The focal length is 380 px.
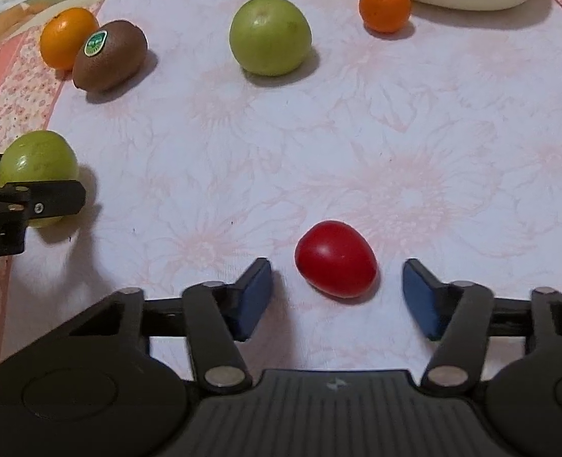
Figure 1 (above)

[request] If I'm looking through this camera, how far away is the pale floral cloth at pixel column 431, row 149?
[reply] 192 millimetres
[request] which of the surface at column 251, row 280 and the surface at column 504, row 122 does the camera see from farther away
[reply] The surface at column 504, row 122
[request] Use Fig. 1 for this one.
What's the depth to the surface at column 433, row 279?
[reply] 114 millimetres
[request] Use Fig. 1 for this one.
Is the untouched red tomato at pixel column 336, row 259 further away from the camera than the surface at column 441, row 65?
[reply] No
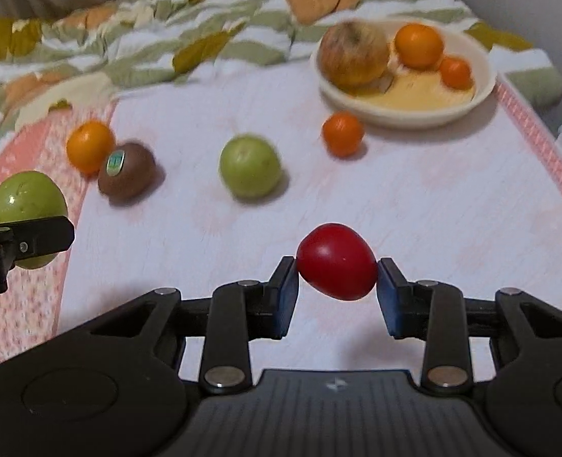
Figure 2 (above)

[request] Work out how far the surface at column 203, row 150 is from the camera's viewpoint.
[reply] 369 millimetres
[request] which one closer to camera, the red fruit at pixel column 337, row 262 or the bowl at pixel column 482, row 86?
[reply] The red fruit
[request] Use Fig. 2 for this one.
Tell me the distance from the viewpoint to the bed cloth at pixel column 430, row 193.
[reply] 299 millimetres
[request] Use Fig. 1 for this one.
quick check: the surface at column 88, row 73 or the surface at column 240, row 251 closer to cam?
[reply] The surface at column 240, row 251
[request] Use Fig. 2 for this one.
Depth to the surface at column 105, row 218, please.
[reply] 340 millimetres
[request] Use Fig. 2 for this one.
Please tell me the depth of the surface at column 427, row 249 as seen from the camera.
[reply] 272 millimetres
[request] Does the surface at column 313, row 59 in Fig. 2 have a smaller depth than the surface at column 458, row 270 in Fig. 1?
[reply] No
